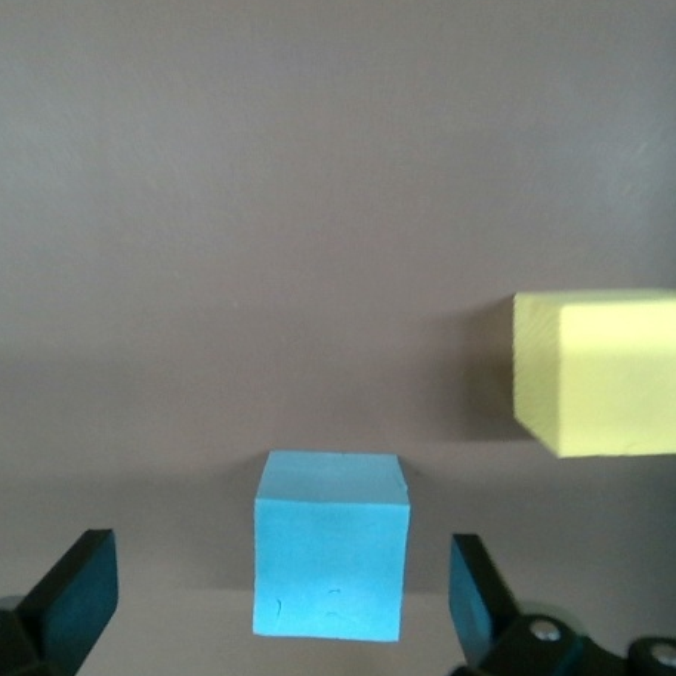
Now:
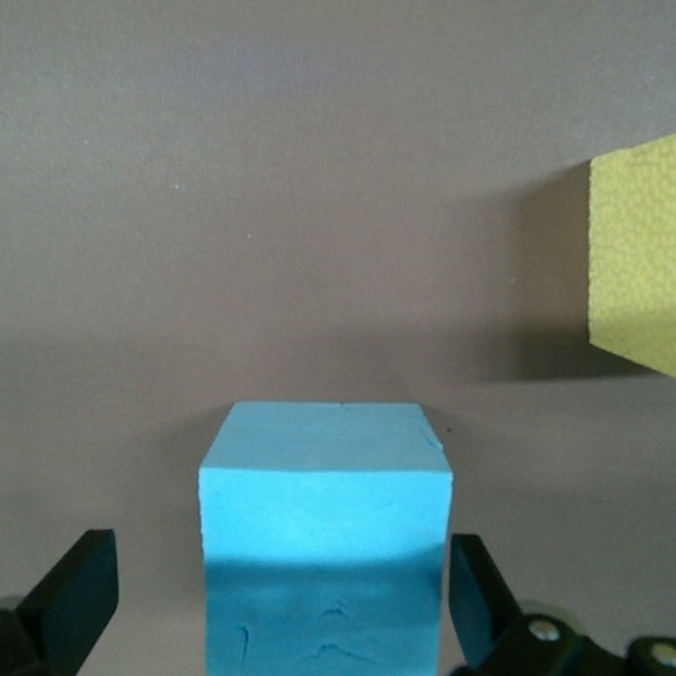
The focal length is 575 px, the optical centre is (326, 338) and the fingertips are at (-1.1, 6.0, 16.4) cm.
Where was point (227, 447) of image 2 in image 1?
[269, 484]
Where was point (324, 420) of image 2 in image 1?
[332, 467]
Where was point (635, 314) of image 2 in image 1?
[534, 404]
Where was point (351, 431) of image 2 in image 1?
[349, 474]
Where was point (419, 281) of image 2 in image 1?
[398, 372]
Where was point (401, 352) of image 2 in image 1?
[385, 419]
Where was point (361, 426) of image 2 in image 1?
[355, 471]
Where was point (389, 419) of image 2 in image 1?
[375, 466]
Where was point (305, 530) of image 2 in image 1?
[320, 540]
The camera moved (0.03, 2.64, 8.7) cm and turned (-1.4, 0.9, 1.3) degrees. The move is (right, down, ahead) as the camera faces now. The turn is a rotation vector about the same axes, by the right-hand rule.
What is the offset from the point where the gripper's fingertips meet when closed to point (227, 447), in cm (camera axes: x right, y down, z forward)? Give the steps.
Match in image 1: (269, 484)
Lens distortion: small
Without the rotation = (269, 484) rotated by (1.4, -0.9, -1.3) degrees = (263, 471)
Disparity in x = 263 - 227 = 36 px
Pixels from centre = 263 - 326 = -63 px
Depth = (focal length * move right - pixels from centre * move ahead) / disparity = (575 * 0.03 - (-63) * 8.7) / 36 = (17.25 - (-548.1)) / 36 = 565.35 / 36 = 15.7 cm
Right of the camera = (x - centre x) * depth / focal length = (227 - 326) * 15.7 / 575 = -2.7 cm
Down from the camera = (y - centre y) * depth / focal length = (447 - 338) * 15.7 / 575 = 3.0 cm
Offset = (right, down, depth) - fingertips = (-2.7, 3.0, 15.7) - (-1.1, 6.0, 16.4) = (-1.6, -3.0, -0.7) cm
Is that point where the fingertips would close? no
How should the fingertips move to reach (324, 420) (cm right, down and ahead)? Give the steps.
Match in image 1: (332, 467)
Lens distortion: small
Without the rotation = (332, 467) rotated by (1.4, -0.9, -1.3) degrees = (326, 452)
Disparity in y = 452 - 420 = 32 px
Pixels from centre = 452 - 338 = 114 px
Depth = (focal length * move down - pixels from centre * move ahead) / disparity = (575 * 2.64 - 114 * 8.7) / 32 = (1518 - 991.8) / 32 = 526.2 / 32 = 16.4 cm
Right of the camera = (x - centre x) * depth / focal length = (324 - 326) * 16.4 / 575 = -0.1 cm
Down from the camera = (y - centre y) * depth / focal length = (420 - 338) * 16.4 / 575 = 2.3 cm
Offset = (right, down, depth) - fingertips = (-0.1, 2.3, 16.4) - (-1.1, 6.0, 16.4) = (1.0, -3.7, 0.0) cm
Is that point where the fingertips would close? no
